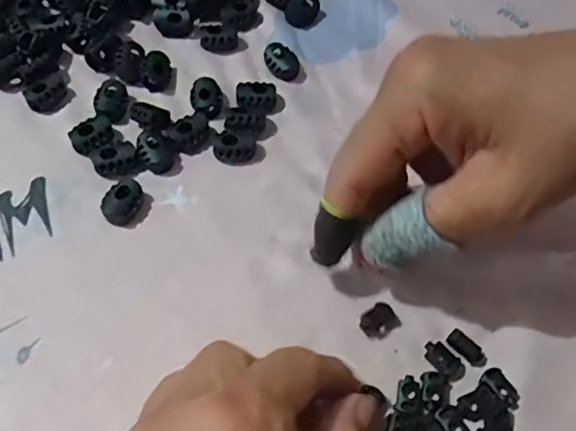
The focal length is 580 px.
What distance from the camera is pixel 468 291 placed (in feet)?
0.87

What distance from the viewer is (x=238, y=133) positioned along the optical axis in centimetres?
29.3

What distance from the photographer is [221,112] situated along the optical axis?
30.6 centimetres

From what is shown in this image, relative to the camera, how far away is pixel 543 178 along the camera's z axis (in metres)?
0.19

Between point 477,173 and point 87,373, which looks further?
point 87,373

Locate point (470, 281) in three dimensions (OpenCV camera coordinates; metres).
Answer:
(0.085, 0.031, 0.269)

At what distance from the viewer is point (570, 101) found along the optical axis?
18.1 cm

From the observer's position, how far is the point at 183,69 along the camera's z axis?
0.33 meters

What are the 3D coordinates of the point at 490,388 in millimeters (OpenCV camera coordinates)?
(83, 71, 235)

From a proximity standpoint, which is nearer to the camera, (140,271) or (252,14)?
(140,271)

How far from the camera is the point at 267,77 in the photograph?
0.33 meters

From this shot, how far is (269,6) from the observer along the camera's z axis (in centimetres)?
34.7

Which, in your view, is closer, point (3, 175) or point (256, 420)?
point (256, 420)

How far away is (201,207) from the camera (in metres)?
0.28

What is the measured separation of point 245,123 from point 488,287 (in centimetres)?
14.3

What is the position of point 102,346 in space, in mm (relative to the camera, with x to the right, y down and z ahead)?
(-78, 55, 242)

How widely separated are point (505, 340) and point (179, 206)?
162 mm

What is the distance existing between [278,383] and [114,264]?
4.64 inches

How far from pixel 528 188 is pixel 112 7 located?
0.25 m

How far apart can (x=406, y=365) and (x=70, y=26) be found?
257mm

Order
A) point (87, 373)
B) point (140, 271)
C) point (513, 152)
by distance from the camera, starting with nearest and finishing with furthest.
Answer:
point (513, 152), point (87, 373), point (140, 271)

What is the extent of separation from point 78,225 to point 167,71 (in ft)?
0.33

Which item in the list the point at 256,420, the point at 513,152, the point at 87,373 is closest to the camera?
the point at 256,420
